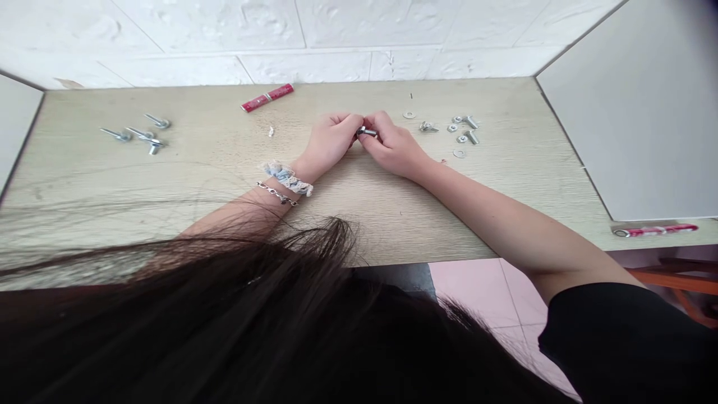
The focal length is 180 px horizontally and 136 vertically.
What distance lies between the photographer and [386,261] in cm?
23.0

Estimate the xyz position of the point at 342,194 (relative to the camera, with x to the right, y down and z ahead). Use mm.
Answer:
(-14, -17, 256)

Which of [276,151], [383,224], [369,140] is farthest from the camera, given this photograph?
[276,151]

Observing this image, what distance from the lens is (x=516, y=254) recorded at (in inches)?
7.87

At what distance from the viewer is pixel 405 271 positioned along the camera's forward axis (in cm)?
41.7

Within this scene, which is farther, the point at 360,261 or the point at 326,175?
the point at 326,175

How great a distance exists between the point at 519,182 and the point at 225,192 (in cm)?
43.2

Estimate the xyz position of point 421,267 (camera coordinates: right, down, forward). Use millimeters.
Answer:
(168, 206, 435)

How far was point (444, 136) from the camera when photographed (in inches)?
11.29

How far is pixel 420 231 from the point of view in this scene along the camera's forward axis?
0.243 meters

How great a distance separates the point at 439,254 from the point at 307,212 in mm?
193

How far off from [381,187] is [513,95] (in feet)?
1.095

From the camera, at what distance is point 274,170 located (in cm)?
19.4

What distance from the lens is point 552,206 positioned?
25.9 cm

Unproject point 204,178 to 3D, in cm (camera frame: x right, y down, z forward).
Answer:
(-21.6, -4.8, 26.1)

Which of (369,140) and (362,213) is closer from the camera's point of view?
(369,140)

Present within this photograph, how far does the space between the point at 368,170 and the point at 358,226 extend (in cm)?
11.1

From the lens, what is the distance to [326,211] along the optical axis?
0.815ft

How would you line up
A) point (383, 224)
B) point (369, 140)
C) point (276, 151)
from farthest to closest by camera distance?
1. point (276, 151)
2. point (383, 224)
3. point (369, 140)

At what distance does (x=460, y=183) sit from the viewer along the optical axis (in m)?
0.211

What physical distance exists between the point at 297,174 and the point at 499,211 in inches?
9.18

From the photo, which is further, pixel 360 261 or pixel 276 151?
pixel 276 151

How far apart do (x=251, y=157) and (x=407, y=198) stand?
0.247m
